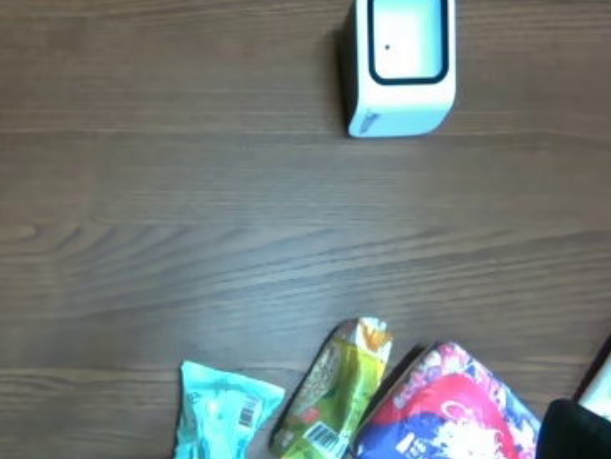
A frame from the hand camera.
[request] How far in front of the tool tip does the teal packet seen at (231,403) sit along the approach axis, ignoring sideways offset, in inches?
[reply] Approximately 10.2 inches
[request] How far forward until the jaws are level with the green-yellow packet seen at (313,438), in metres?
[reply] Approximately 0.227 metres
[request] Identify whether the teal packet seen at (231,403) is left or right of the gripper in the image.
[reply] Left
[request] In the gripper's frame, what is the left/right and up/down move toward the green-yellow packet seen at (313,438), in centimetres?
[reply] Right by 5.1 centimetres, down by 24.0 centimetres
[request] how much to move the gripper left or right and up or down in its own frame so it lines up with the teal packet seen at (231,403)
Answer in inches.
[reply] Left by 0.4 inches, down by 9.2 inches
